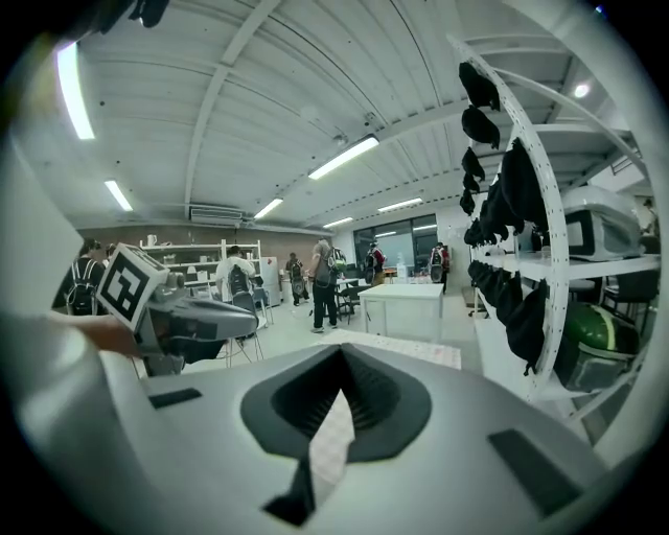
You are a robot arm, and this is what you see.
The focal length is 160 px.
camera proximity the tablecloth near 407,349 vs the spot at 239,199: The tablecloth near 407,349
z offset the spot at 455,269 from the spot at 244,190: 3.4 ft
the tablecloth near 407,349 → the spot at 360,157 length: 8.6 ft
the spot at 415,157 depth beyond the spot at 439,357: 5.3 ft
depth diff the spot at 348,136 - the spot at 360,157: -1.5 ft
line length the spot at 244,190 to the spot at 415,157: 10.5 ft
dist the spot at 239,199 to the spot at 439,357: 12.9 ft
